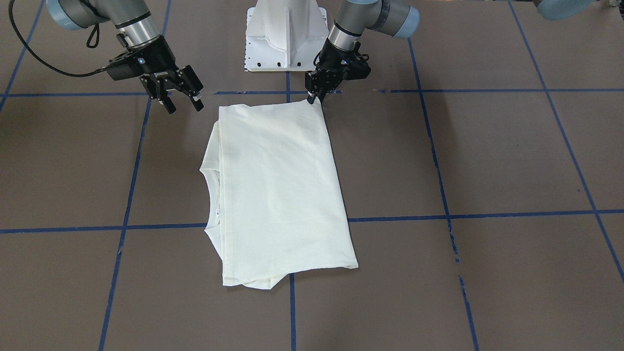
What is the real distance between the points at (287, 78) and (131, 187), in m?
0.529
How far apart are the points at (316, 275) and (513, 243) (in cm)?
49.5
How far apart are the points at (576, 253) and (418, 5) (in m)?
0.914
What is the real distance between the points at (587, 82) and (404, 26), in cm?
70.8
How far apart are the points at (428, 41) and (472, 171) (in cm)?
48.3
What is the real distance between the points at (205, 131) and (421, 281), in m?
0.677
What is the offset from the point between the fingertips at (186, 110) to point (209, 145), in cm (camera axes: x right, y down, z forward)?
3.1, 7.6, 8.1
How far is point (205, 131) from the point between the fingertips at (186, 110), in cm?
11.6
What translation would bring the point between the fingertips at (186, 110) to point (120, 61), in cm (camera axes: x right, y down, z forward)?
-7.3, -6.6, -15.7
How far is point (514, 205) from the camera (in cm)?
87.8
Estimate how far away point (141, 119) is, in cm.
93.7
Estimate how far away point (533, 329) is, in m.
0.754
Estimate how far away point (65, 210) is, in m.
0.821
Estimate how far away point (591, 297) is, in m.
0.787
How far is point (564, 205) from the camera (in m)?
0.883
